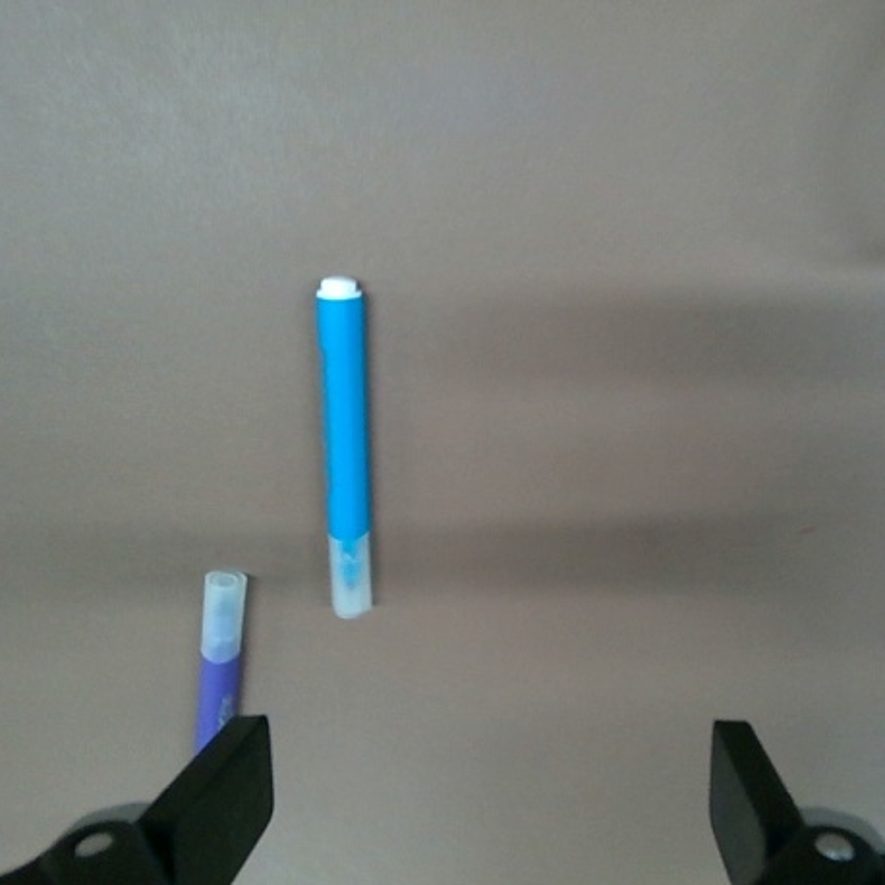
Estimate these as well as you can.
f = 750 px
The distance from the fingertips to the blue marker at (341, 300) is 162 millimeters.
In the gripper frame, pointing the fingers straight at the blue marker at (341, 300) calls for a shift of 60 millimeters to the left and 106 millimeters up.
